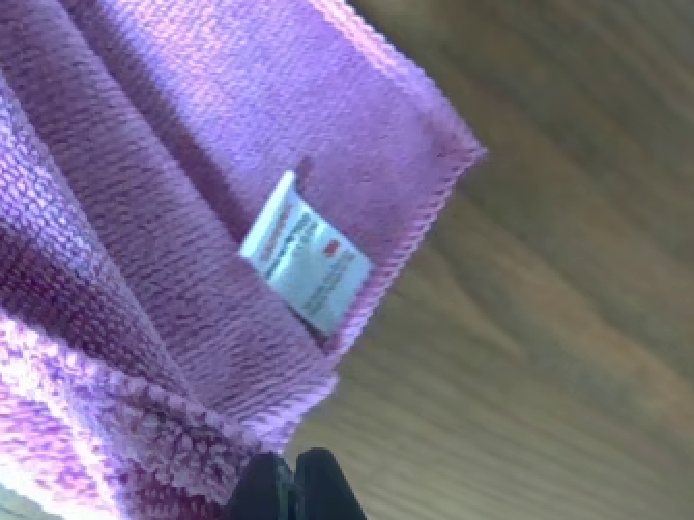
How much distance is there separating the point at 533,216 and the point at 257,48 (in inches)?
3.22

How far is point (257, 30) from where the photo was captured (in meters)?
0.145

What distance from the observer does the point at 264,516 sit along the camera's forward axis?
2.84 inches

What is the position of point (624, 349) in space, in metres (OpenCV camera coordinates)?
(0.076, 0.025, 0.193)

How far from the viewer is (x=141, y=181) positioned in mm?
137

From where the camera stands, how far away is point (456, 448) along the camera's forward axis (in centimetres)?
18.0

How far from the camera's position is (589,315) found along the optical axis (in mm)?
188

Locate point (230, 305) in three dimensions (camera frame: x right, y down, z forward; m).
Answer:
(-0.025, 0.010, 0.144)

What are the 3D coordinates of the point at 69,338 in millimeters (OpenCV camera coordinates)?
(-52, 15, 121)

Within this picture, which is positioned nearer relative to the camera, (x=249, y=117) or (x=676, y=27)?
(x=249, y=117)

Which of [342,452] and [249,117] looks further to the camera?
[342,452]

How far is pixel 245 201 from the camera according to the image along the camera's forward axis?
14.7 centimetres

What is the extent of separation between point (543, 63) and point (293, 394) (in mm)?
102

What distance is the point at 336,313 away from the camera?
15.4 cm

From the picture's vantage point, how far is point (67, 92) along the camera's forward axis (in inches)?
5.11

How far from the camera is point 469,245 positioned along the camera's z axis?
0.172 metres

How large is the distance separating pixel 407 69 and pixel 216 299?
68 mm

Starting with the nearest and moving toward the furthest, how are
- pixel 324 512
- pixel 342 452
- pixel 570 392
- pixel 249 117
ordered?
1. pixel 324 512
2. pixel 249 117
3. pixel 342 452
4. pixel 570 392

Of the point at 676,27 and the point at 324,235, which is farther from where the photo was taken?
the point at 676,27

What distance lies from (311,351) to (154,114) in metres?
0.062

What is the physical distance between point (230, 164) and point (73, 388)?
57 millimetres

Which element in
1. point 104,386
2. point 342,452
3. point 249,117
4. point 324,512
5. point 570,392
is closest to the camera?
point 324,512

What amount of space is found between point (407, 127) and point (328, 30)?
2.8cm
